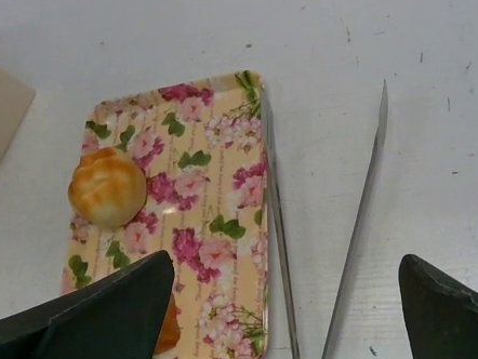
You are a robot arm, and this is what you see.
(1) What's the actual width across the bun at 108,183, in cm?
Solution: 7.1 centimetres.
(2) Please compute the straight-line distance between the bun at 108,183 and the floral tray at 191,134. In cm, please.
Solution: 9.9 centimetres.
